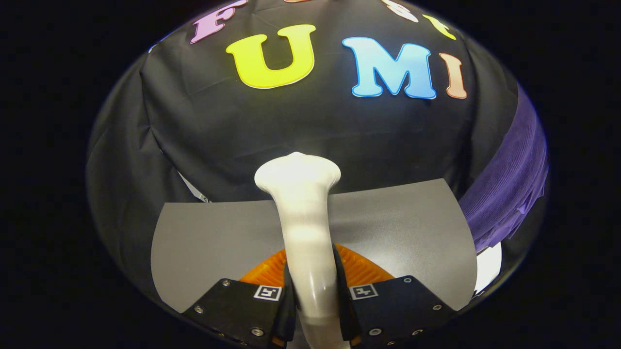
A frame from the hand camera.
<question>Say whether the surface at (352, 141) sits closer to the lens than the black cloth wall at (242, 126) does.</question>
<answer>no</answer>
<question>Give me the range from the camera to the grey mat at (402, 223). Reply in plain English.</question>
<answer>Depth: 16.8cm.</answer>
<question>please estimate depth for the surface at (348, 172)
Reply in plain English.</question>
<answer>The camera is 72.4cm from the surface at (348, 172).</answer>
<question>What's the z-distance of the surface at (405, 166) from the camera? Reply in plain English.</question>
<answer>I'd estimate 70.1cm.</answer>
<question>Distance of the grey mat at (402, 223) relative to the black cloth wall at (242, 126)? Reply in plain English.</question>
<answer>Best guess: 61.0cm.</answer>
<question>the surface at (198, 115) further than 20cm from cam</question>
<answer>yes</answer>
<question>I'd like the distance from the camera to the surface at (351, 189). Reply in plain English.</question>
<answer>Close to 79.1cm.</answer>
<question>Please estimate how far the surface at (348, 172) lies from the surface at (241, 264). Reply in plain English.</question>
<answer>Straight line: 64.3cm.</answer>
